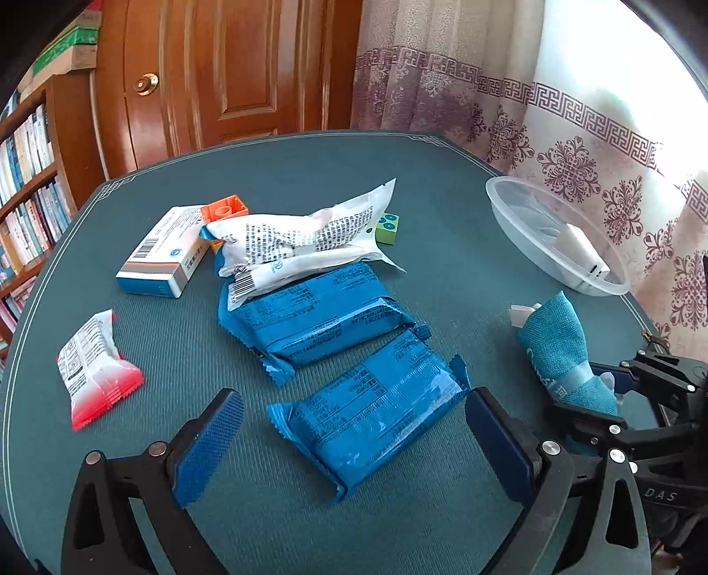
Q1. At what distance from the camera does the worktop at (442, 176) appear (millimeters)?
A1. 354 mm from the camera.

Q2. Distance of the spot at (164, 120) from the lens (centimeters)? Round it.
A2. Its depth is about 51 cm.

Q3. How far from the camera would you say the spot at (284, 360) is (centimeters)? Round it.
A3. The camera is 13 cm from the spot at (284, 360).

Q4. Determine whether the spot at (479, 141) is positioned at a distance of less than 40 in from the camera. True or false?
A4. True.

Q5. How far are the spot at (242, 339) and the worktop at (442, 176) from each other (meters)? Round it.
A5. Looks like 0.36 m.

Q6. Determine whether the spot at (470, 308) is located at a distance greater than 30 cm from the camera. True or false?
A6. False.

